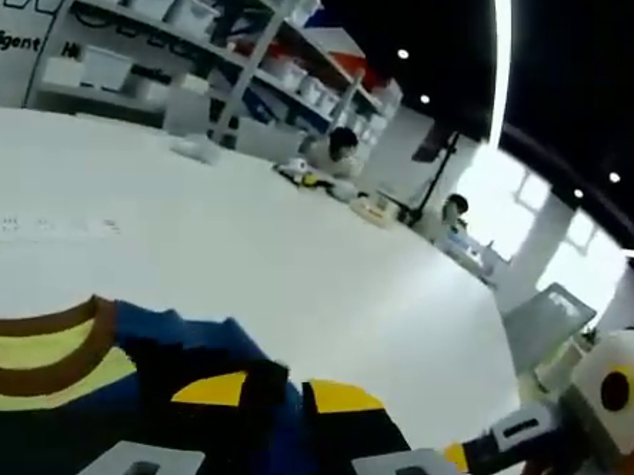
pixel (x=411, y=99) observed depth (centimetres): 527
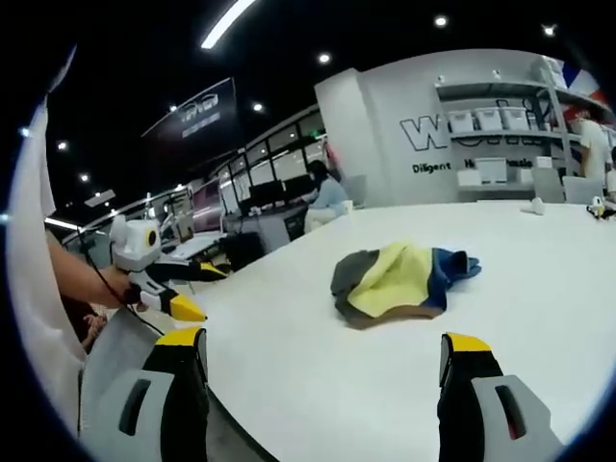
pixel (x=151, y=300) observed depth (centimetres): 20
